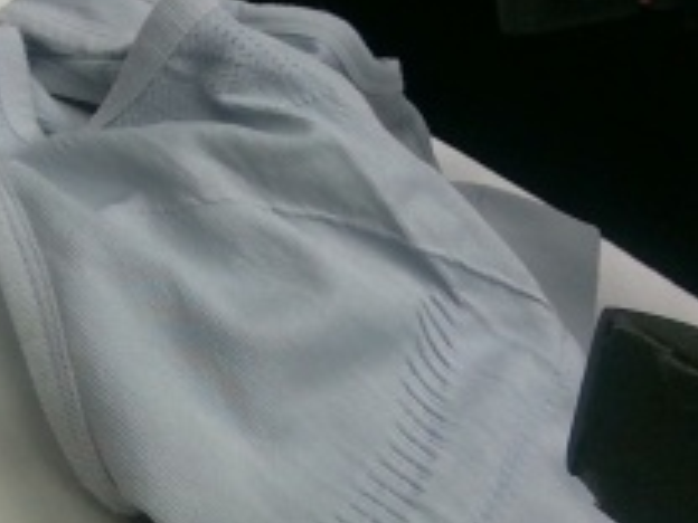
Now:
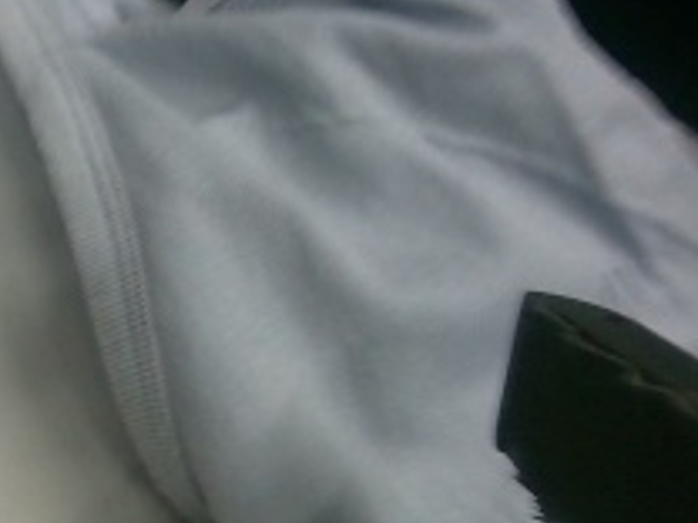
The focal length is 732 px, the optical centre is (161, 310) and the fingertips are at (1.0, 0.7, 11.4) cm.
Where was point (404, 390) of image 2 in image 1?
[264, 396]
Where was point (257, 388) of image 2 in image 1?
[152, 400]
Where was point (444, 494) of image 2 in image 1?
[300, 471]
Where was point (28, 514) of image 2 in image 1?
out of view
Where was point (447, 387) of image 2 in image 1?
[298, 392]
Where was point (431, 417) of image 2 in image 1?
[287, 415]
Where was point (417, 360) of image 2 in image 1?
[272, 373]
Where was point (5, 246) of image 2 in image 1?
out of view
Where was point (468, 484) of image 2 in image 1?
[319, 464]
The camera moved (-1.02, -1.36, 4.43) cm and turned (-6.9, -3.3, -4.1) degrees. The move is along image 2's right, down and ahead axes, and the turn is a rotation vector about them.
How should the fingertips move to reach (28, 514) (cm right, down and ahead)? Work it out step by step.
Same point in image 1: out of view, so can't triangulate
Depth by eye ≈ 14.0 cm
Right of the camera = (x − centre x) × depth ÷ focal length = (28 − 161) × 14.0 ÷ 732 = -2.5 cm
Down from the camera = (y − centre y) × depth ÷ focal length = (514 − 310) × 14.0 ÷ 732 = 3.9 cm
Offset = (right, down, depth) − fingertips = (-2.5, 3.9, 14.0) − (1.0, 0.7, 11.4) = (-3.5, 3.2, 2.6) cm
Would closing now pinch that exact spot? no
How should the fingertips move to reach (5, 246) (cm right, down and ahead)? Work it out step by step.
Same point in image 1: out of view, so can't triangulate
Depth by eye ≈ 17.7 cm
Right of the camera = (x − centre x) × depth ÷ focal length = (5 − 161) × 17.7 ÷ 732 = -3.8 cm
Down from the camera = (y − centre y) × depth ÷ focal length = (246 − 310) × 17.7 ÷ 732 = -1.5 cm
Offset = (right, down, depth) − fingertips = (-3.8, -1.5, 17.7) − (1.0, 0.7, 11.4) = (-4.8, -2.2, 6.3) cm
Would closing now pinch that exact spot? no
